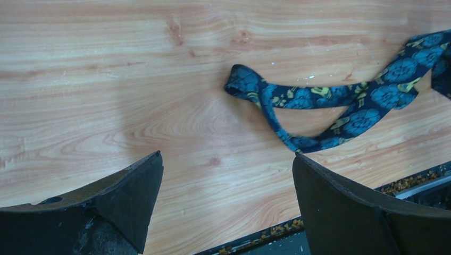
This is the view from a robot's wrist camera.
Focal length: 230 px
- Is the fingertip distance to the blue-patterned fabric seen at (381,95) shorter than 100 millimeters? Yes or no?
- No.
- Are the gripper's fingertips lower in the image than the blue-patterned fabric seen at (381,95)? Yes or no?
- Yes.
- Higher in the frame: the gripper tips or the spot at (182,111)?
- The spot at (182,111).
